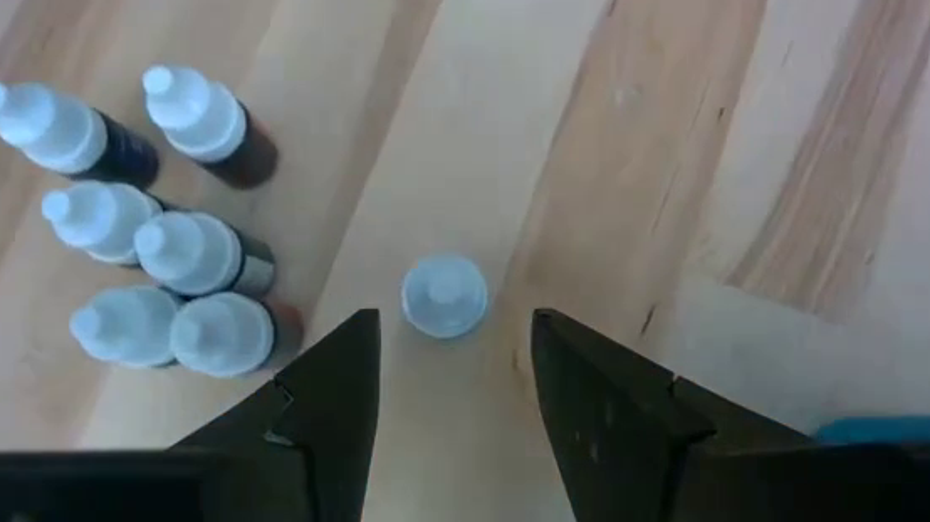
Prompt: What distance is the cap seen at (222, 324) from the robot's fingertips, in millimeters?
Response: 49 mm

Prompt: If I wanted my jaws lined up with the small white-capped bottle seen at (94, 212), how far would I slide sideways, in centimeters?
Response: 7.5 cm to the left

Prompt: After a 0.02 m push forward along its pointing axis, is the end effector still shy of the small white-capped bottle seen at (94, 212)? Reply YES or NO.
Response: NO

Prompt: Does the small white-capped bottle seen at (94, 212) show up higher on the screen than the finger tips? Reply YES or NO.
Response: YES

